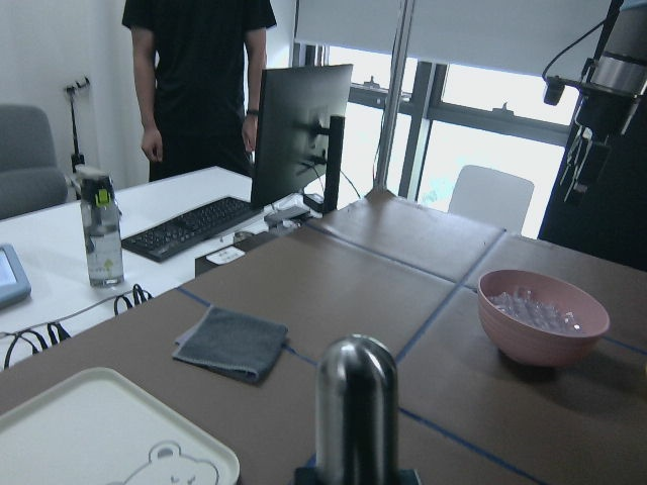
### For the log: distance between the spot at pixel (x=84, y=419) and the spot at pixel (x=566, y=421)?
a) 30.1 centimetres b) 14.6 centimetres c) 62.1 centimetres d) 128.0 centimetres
c) 62.1 centimetres

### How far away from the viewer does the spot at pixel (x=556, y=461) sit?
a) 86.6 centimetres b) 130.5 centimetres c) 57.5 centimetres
c) 57.5 centimetres

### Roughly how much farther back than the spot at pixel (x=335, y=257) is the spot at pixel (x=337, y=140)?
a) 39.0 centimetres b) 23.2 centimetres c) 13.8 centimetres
b) 23.2 centimetres

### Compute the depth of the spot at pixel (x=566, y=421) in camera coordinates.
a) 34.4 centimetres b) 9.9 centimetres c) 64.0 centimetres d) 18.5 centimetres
c) 64.0 centimetres

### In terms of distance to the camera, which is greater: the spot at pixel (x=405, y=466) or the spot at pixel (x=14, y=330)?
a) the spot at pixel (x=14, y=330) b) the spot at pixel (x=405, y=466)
a) the spot at pixel (x=14, y=330)

